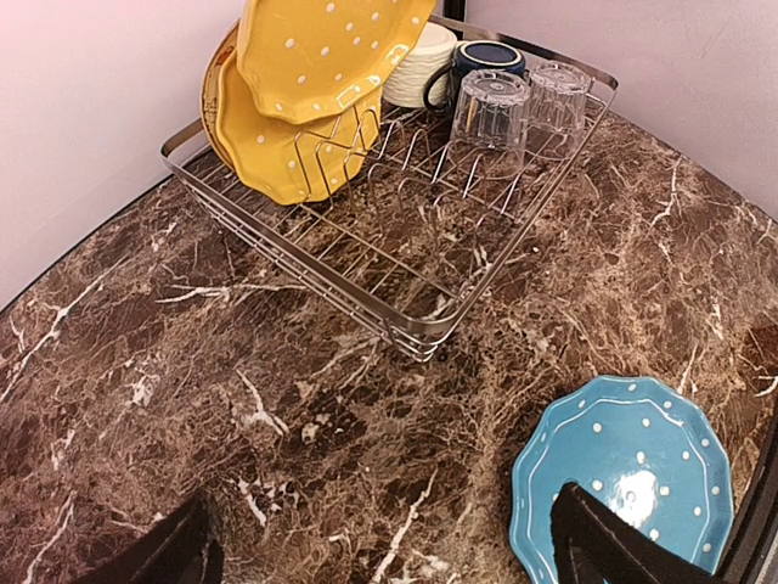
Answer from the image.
distance, fingertips to the dish rack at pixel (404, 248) ... 31.8 centimeters
gripper approach offset of the plate at pixel (311, 55) ... 28.1 centimeters
Up/down (gripper camera) from the tool axis to the plate at pixel (311, 55) ... up
the plate at pixel (311, 55) offset left or right of the jaws ... 5.8 centimeters to the left
